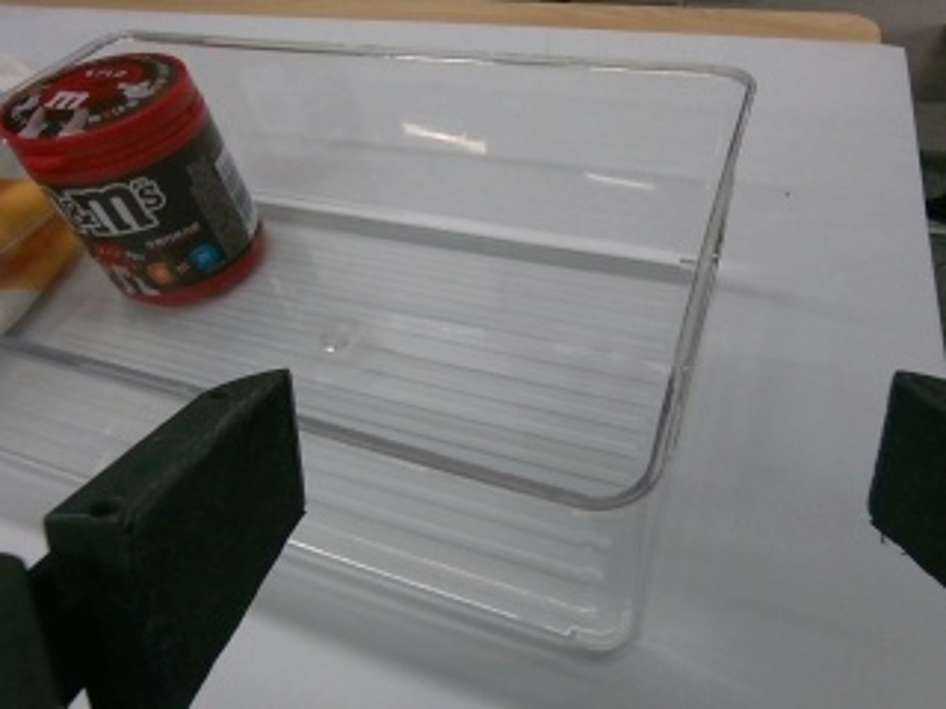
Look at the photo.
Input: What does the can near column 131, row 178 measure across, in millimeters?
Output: My estimate is 60 mm.
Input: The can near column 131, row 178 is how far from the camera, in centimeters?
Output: The depth is 21.6 cm.
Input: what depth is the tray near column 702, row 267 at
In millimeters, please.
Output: It's roughly 246 mm from the lens.
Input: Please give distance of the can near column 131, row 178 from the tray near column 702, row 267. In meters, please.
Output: Around 0.205 m, point to point.
